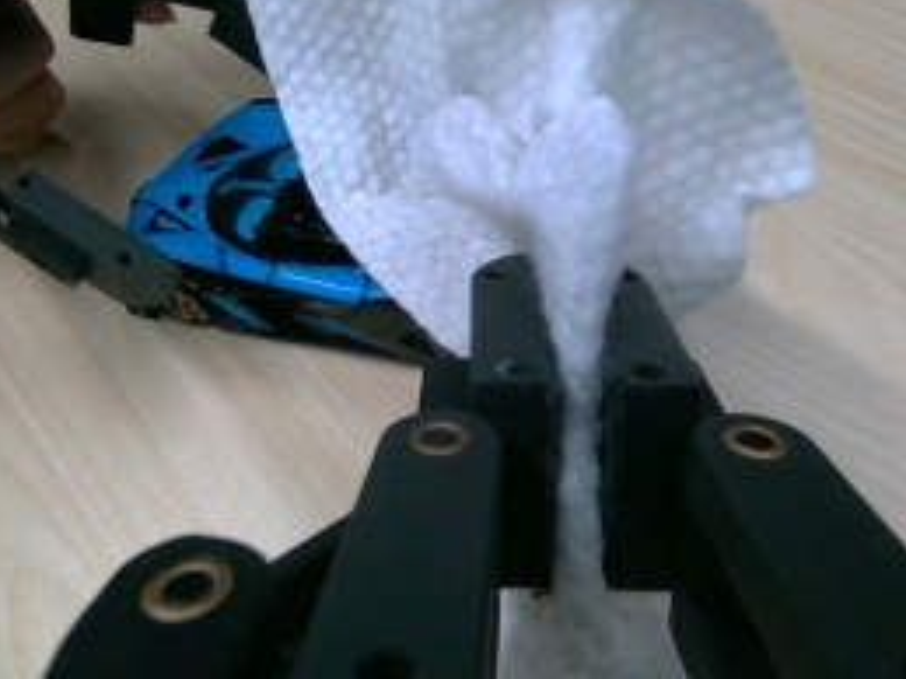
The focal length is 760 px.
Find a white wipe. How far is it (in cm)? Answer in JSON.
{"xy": [522, 68], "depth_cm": 11.4}
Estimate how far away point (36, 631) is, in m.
0.160
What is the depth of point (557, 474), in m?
0.082
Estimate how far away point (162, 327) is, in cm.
20.7
